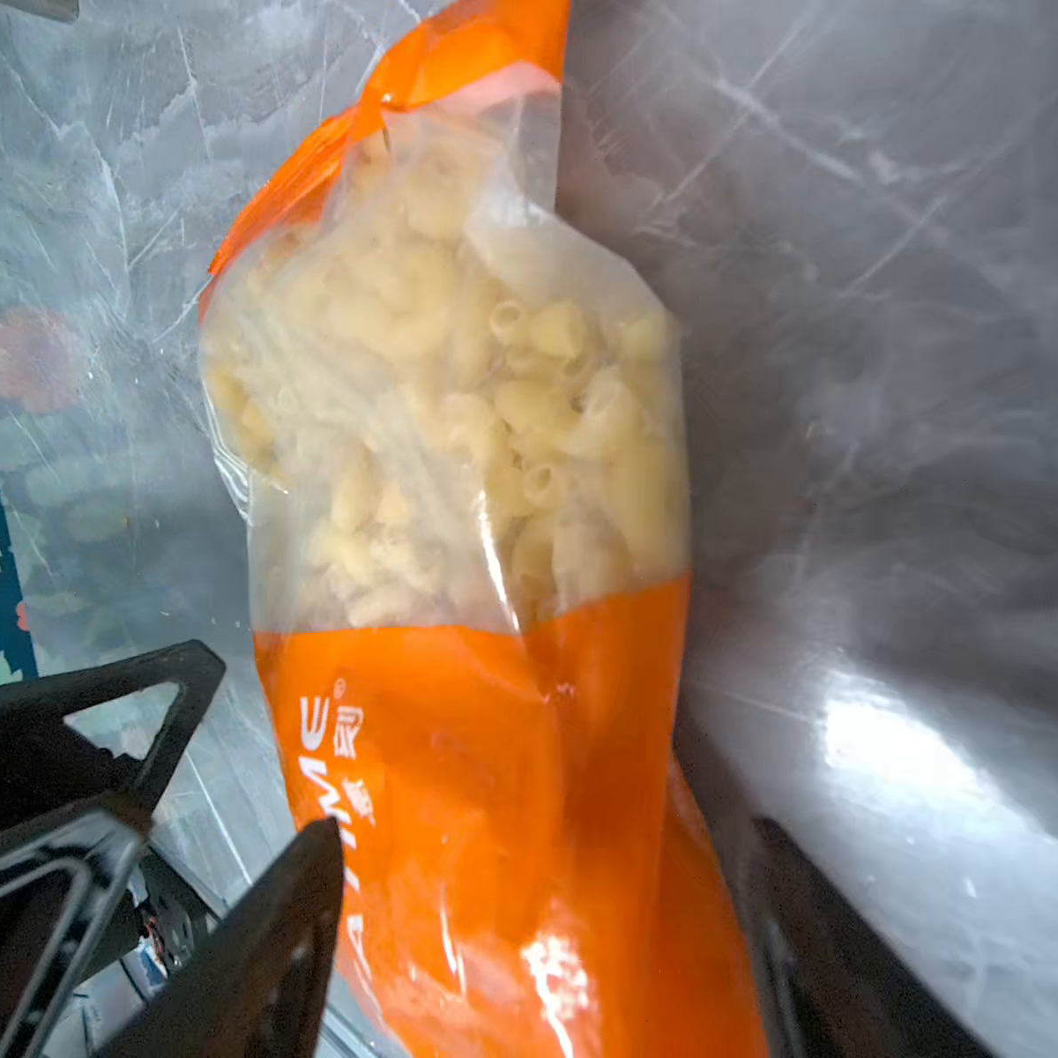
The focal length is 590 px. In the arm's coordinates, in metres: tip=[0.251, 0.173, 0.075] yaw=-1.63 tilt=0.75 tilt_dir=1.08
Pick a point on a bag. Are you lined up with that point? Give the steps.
Bag: at (475, 778)
Spot straight below the gripper: (606, 778)
Error right in the picture ≈ -0.025 m
Error up in the picture ≈ -0.004 m
Picture right, in the arm's axes = (cos(yaw), sin(yaw)) = (cos(-1.63), sin(-1.63)) = (-0.059, -0.998)
Picture up, in the arm's axes = (-sin(yaw), cos(yaw)) = (0.998, -0.059)
Move = error right · picture right + error up · picture up = -0.025 · (-0.059, -0.998) + (-0.004) · (0.998, -0.059) = (-0.003, 0.025) m
New position = tip + move = (0.251, 0.173) + (-0.003, 0.025) = (0.248, 0.198) m
Length of the move = √((-0.003)² + 0.025²) = 0.025 m
Lined up (within 0.02 m)? 0.025 ≥ 0.02, so no
